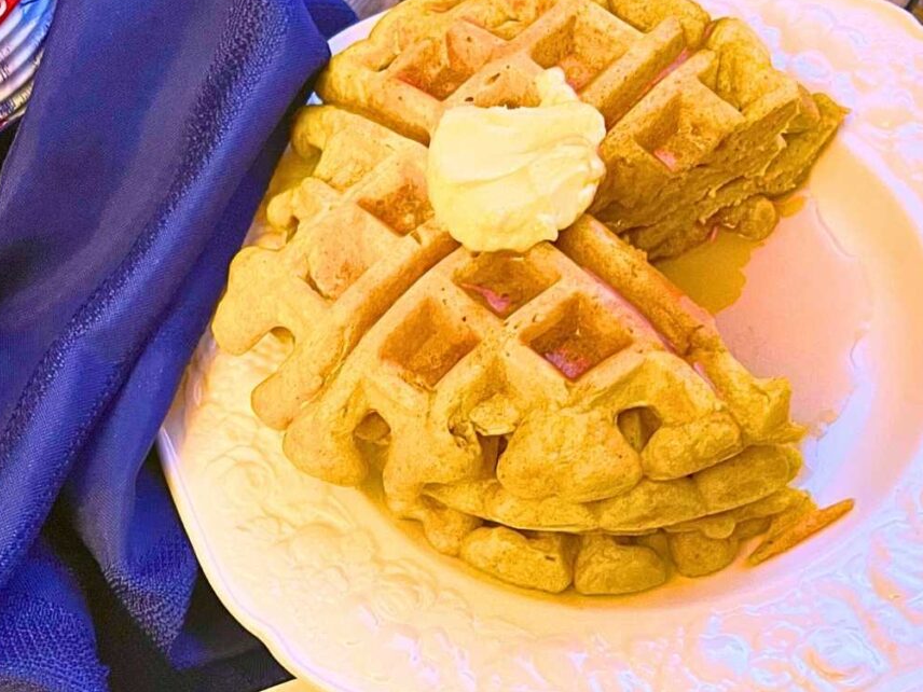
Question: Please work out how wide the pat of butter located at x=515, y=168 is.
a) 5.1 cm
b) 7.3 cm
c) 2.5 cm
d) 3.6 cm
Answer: a)

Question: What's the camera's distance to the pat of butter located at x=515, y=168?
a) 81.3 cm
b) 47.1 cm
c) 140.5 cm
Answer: b)

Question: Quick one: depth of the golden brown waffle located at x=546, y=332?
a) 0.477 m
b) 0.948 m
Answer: a)

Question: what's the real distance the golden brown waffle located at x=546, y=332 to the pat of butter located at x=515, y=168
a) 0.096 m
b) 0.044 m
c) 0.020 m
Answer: b)

